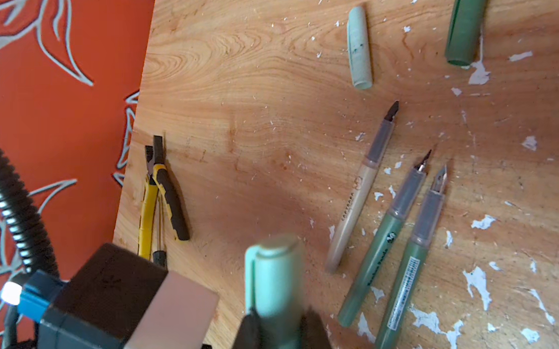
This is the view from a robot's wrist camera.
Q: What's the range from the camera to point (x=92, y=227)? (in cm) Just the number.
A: 64.3
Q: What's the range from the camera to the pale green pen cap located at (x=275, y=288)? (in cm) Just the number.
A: 8.8
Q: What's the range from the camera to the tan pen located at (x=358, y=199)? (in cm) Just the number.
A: 23.3
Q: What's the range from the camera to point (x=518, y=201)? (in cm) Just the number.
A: 17.2
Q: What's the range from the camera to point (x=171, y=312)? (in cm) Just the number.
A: 11.4
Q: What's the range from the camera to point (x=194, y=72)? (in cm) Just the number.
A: 45.0
